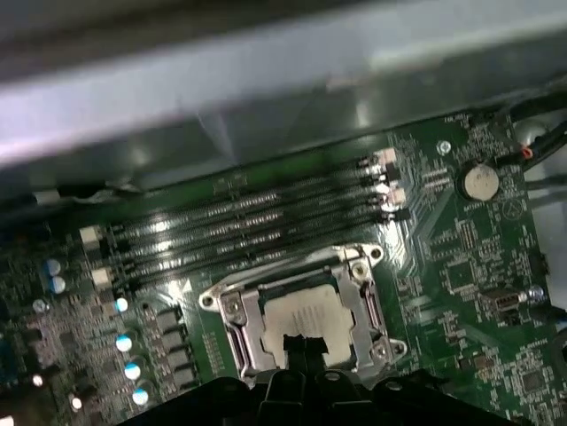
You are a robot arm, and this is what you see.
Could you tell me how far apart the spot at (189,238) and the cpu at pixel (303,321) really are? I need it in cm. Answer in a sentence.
Going straight from the spot at (189,238) to the cpu at pixel (303,321) covers 7.5 cm.
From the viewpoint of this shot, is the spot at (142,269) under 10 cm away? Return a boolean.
False
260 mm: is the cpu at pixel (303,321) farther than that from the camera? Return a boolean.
False
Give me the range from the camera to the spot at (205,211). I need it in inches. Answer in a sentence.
Measured from the camera, the spot at (205,211) is 7.3 in away.
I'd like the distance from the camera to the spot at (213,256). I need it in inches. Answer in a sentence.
The z-distance from the camera to the spot at (213,256) is 7.4 in.
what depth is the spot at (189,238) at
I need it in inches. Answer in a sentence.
In camera coordinates, the spot at (189,238) has a depth of 7.3 in.
